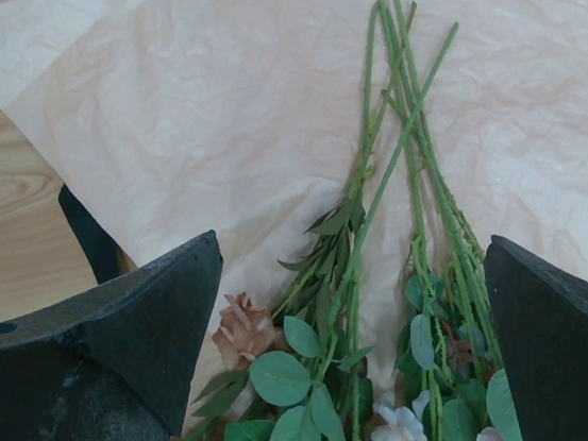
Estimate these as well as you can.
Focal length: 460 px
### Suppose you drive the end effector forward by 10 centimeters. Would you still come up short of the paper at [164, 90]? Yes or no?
yes

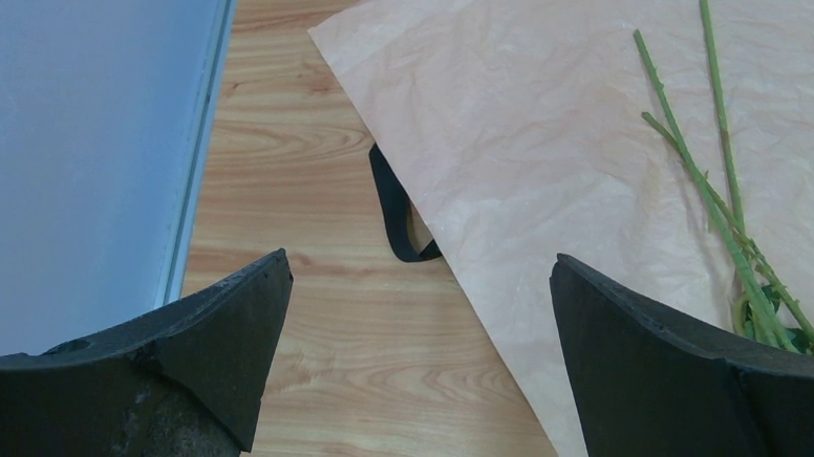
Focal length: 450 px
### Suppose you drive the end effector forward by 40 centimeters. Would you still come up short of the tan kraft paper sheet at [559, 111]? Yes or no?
no

